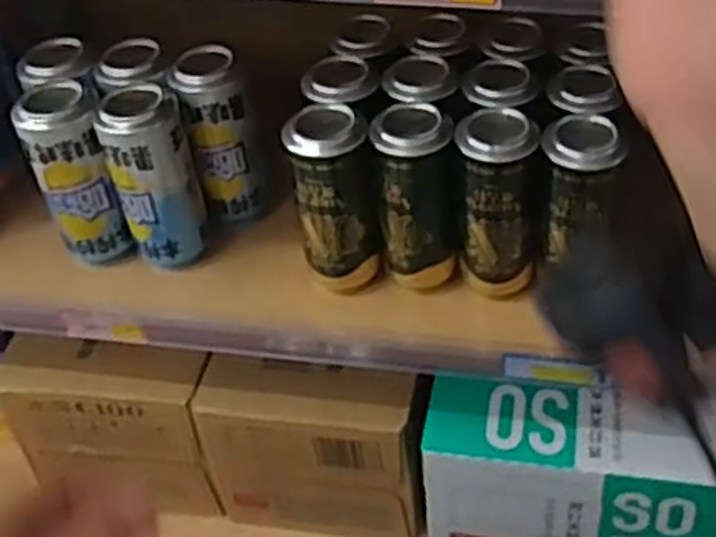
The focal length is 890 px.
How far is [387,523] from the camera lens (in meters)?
0.943

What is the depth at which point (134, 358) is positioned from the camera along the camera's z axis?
0.915 metres

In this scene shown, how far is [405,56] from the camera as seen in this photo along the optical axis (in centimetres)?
72.9

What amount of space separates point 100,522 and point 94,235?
0.450 meters

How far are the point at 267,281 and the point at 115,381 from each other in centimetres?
19.4

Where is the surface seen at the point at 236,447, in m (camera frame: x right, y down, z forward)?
(-0.108, 0.160, 0.895)

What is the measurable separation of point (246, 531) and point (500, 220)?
0.478 meters

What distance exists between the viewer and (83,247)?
2.648ft

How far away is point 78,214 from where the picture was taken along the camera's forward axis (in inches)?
30.60

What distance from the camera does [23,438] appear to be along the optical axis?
96.3 cm

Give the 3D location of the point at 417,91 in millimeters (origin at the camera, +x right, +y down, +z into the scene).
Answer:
(49, -143, 697)

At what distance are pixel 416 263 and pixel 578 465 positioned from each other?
0.233 metres

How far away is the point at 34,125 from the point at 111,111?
6.5 cm

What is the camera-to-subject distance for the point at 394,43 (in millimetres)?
750

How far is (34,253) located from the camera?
2.743ft

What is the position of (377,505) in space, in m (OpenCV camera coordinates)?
(0.025, 0.226, 0.928)

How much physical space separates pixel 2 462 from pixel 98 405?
14.02 inches

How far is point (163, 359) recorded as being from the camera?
2.972 ft
